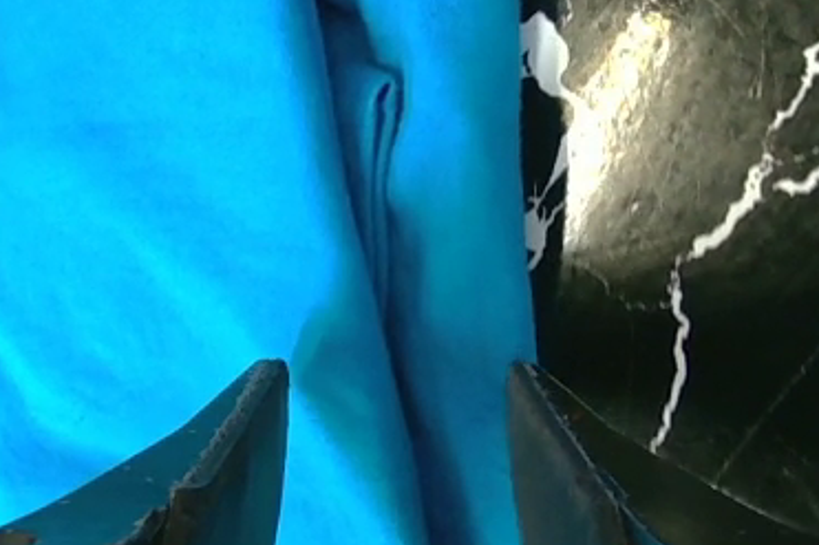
### Is the blue cloth seen at (166, 118) left or right of the gripper, and by how much in inches?
left 1.7 inches

